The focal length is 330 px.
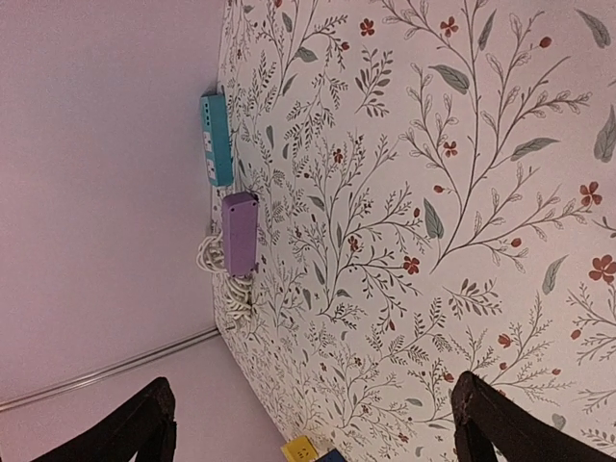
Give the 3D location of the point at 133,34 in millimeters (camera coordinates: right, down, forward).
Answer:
(-256, -283, 372)

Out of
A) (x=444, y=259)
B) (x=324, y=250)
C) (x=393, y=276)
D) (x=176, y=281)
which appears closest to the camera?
(x=444, y=259)

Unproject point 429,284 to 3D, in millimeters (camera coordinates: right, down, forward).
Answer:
(103, 47, 266)

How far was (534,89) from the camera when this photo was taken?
5.92 inches

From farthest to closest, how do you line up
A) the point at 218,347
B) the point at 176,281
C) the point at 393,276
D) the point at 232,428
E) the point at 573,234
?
the point at 218,347
the point at 232,428
the point at 176,281
the point at 393,276
the point at 573,234

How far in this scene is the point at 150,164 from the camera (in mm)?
546

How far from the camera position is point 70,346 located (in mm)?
719

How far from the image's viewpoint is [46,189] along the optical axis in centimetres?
43.9

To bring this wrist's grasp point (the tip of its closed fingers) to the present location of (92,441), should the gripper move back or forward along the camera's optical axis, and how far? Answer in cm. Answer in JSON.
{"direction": "back", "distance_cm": 4.0}

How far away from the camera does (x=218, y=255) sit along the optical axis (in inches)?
27.46

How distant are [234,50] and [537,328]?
498mm

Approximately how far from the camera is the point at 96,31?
33.5cm

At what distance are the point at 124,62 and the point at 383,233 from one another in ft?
1.437

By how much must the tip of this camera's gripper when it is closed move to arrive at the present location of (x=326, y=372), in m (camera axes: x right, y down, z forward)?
(0.025, 0.166, 0.379)

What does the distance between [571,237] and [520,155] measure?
60mm

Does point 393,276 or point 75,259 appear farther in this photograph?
point 75,259

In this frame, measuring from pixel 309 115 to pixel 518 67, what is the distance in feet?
0.734

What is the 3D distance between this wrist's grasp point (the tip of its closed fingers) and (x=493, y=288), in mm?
180

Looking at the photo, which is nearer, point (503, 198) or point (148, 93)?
point (503, 198)

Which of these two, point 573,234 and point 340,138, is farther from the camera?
point 340,138

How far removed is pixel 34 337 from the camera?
0.612 metres

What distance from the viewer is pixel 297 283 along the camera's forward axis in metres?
0.468

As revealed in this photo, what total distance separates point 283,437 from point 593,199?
3.390 feet

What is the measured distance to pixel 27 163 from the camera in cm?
38.8

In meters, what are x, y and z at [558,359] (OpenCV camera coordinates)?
(0.177, 0.093, 0.174)

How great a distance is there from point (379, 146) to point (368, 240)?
0.305 ft

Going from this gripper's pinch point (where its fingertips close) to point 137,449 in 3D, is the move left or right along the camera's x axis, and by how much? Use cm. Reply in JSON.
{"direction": "left", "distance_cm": 5.0}
